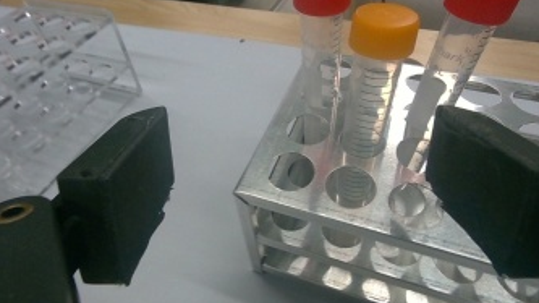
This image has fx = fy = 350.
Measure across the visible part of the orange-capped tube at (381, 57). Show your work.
Physical size ≈ 5.8 cm
Opposite edges: (370, 155), (387, 4)
Apparent size = √((387 − 370)² + (155 − 4)²) = 152 px
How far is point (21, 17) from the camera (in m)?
0.25
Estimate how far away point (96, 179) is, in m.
0.06
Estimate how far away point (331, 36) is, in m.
0.13
